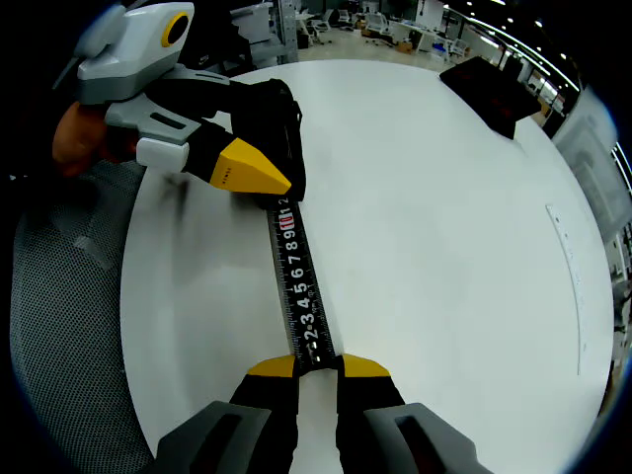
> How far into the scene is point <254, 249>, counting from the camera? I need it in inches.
6.2 in
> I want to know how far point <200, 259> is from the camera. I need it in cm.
15.7 cm
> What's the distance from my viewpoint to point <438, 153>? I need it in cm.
19.4 cm
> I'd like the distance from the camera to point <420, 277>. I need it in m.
0.145 m
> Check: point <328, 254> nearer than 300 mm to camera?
Yes
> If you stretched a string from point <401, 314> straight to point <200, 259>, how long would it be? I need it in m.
0.164 m
